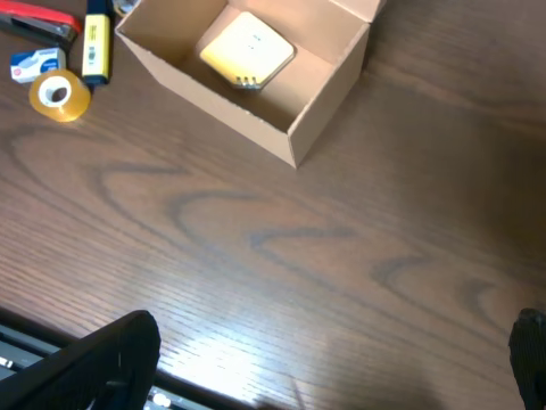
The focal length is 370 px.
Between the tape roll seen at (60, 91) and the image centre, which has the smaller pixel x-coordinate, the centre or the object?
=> The object
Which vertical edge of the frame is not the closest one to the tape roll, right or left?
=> Right
